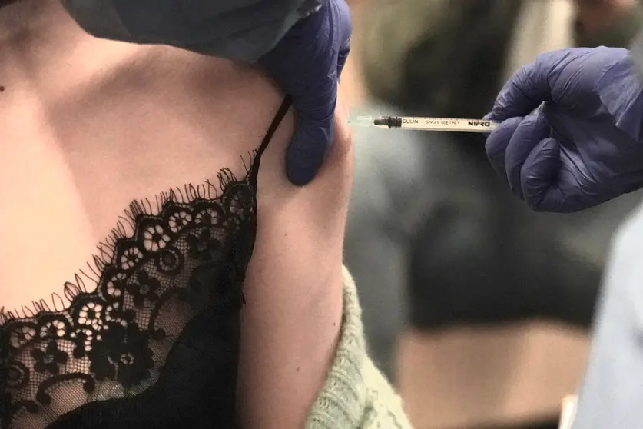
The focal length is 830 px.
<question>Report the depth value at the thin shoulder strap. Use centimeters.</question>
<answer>Somewhere near 37.2 centimetres.</answer>
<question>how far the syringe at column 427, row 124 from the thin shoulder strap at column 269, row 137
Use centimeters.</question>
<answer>It comes to 13.4 centimetres.</answer>
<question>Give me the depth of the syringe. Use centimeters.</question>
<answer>It's about 47.4 centimetres away.</answer>
